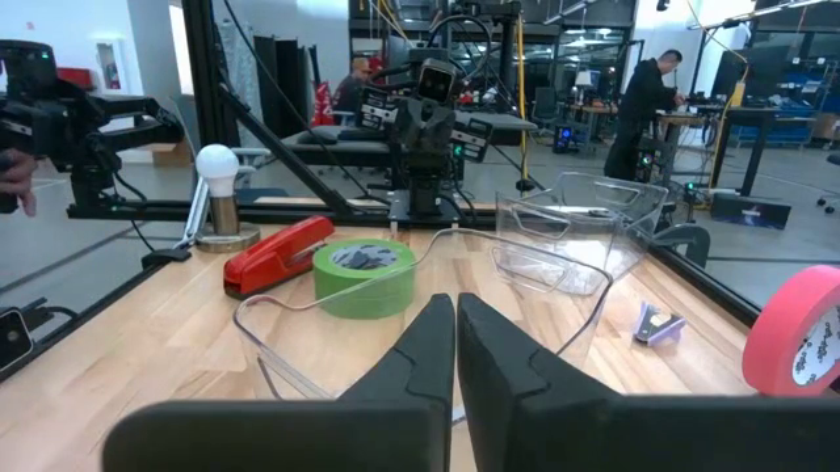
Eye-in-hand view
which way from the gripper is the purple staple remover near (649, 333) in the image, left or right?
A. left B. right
B.
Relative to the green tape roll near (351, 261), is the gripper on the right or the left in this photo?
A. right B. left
A.
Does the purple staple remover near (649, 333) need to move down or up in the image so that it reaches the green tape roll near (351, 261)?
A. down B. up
B.
